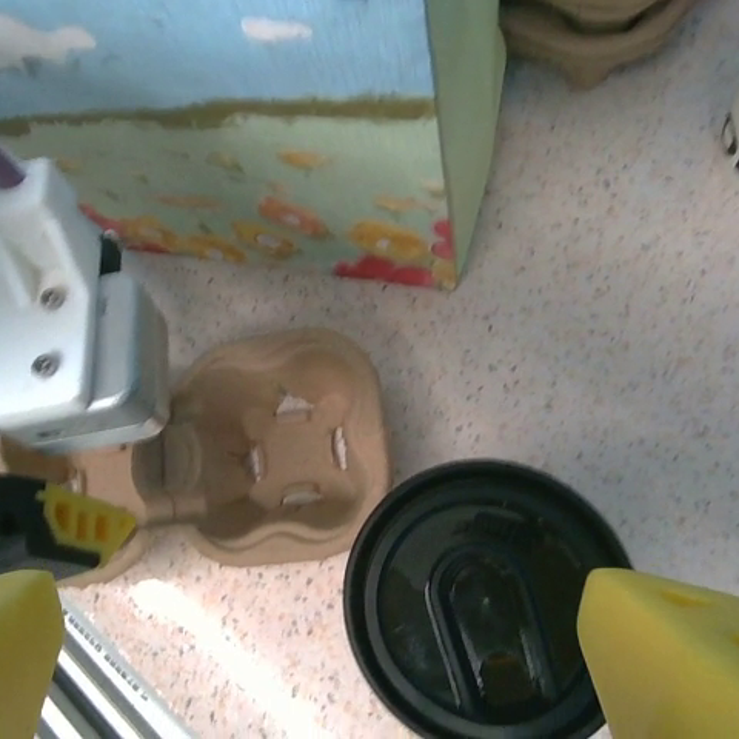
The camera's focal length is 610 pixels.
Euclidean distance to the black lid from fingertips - 10.1 cm.
